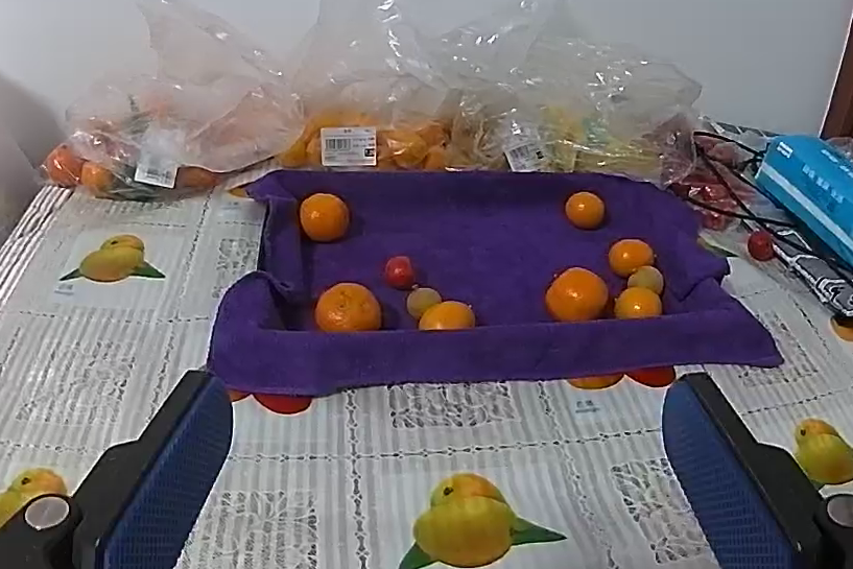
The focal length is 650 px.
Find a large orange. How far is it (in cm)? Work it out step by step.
Location: (576, 297)
Edges: (545, 294), (609, 294)
Apparent span = 609 − 545 = 64 px
True span ≈ 4.4 cm
Distance = focal length × true span ÷ apparent span = 650 × 4.4 ÷ 64 = 44.7 cm
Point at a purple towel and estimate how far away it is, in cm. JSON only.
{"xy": [490, 240], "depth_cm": 53.2}
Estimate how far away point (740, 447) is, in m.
0.086
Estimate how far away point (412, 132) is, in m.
0.607
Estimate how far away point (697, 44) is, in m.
0.709
